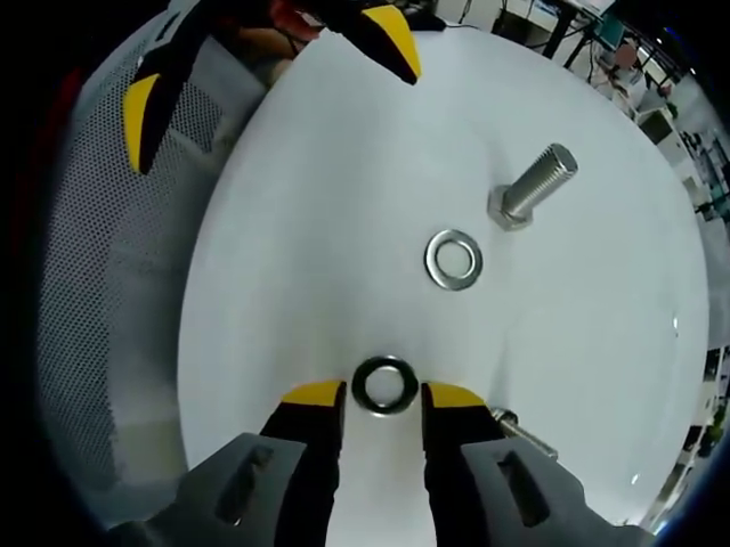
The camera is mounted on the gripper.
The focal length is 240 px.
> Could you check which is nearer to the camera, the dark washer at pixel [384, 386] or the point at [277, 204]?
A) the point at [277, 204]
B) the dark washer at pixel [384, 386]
B
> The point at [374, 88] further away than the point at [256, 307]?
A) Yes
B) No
A
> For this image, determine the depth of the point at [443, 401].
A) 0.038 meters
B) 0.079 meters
B
